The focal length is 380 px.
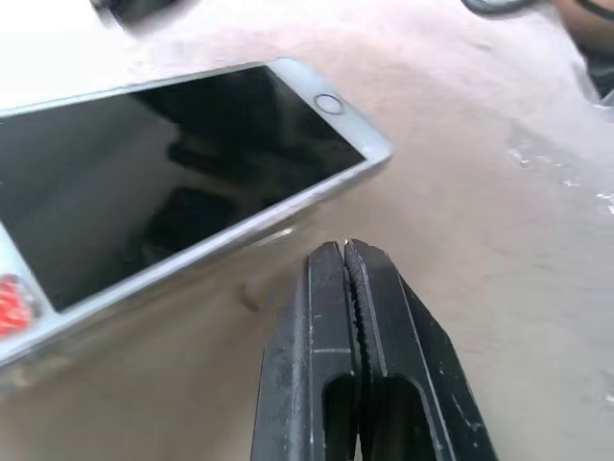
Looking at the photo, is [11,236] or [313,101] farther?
[313,101]

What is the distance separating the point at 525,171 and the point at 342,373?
17.9 centimetres

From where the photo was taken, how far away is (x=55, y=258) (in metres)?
0.07

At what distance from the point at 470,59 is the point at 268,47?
143 mm

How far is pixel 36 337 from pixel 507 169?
0.647 feet

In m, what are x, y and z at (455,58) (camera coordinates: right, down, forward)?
(0.095, -0.111, 0.241)

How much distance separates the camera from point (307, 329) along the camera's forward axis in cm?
6.4

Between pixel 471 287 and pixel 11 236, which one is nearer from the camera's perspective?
pixel 11 236

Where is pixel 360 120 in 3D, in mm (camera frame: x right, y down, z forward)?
(18, -38, 131)

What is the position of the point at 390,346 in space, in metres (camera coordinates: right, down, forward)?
(0.013, 0.018, 0.060)

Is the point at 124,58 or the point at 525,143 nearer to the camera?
the point at 124,58

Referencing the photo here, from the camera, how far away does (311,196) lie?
0.341ft

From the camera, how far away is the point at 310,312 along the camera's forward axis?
6.7cm

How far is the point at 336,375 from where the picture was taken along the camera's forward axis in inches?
2.25

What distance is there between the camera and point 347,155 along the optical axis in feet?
0.39

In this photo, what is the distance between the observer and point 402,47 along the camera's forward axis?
0.748 feet

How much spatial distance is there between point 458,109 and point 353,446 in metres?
0.19

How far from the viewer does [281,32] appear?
195mm

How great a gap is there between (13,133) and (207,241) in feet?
0.18

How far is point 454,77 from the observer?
227mm

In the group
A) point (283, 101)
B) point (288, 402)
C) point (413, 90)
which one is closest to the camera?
point (288, 402)

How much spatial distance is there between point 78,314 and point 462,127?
19.2 cm

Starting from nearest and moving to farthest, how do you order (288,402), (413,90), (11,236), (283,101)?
(288,402) < (11,236) < (283,101) < (413,90)
